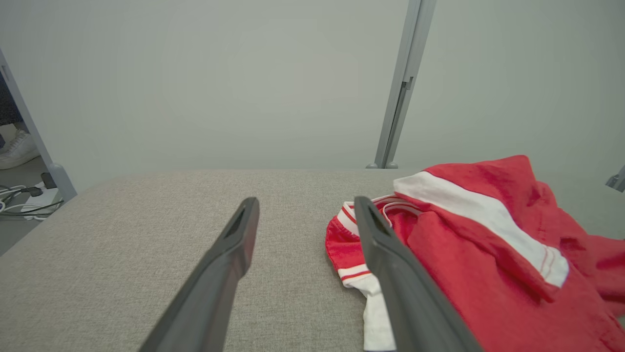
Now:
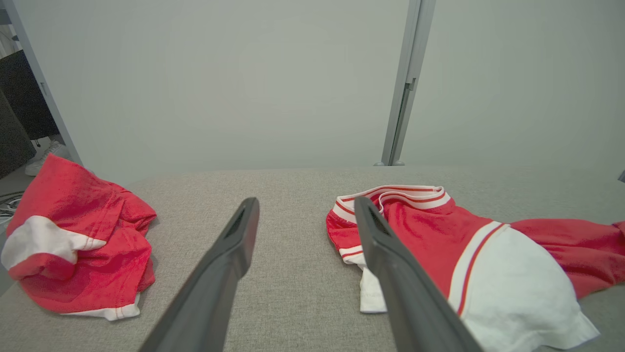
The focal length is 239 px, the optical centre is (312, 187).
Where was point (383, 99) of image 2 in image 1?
[378, 97]
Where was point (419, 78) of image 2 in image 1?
[416, 77]
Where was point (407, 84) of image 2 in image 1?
[404, 83]
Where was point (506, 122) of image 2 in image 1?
[501, 126]
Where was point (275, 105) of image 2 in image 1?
[264, 100]
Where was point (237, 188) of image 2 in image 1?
[219, 192]
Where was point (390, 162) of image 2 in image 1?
[383, 164]
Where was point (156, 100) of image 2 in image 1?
[132, 90]
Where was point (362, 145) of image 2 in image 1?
[355, 146]
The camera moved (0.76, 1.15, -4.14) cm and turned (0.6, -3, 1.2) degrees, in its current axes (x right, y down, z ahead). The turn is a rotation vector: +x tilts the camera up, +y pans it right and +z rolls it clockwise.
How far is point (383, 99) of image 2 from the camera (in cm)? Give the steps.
Same point in image 1: (378, 97)
Lens distortion: small
Without the rotation = (378, 97) rotated by (-0.6, 3, -1.2) degrees = (389, 97)
Parallax in x = 389 - 383 = 6 px, too small to triangulate
Estimated depth ≈ 70.3 cm
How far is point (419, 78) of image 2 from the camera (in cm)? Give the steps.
Same point in image 1: (416, 77)
Lens distortion: small
Without the rotation = (416, 77) rotated by (-0.6, 3, -1.2) degrees = (428, 75)
Parallax in x = 428 - 419 = 9 px, too small to triangulate
Estimated depth ≈ 68.8 cm
